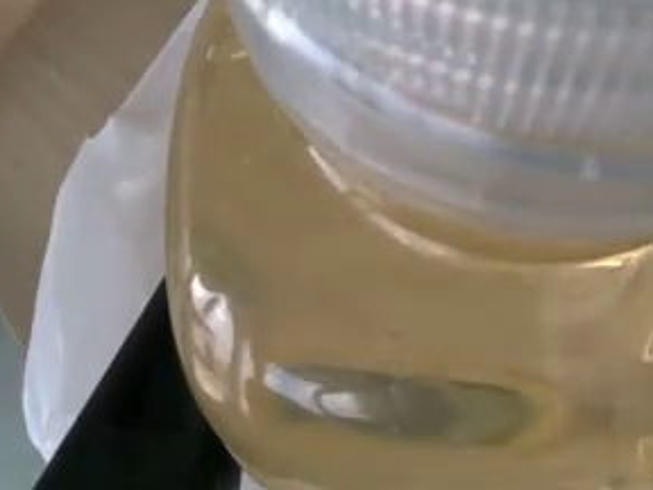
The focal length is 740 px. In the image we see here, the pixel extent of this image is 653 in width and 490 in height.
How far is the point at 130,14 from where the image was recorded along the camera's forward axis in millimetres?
520

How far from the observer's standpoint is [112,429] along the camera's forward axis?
0.08m

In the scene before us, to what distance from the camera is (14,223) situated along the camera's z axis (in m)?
0.50

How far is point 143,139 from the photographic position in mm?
308

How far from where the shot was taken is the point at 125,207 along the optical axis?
293 millimetres

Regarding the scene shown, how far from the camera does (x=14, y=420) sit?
1498 millimetres

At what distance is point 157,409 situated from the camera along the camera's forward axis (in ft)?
0.28
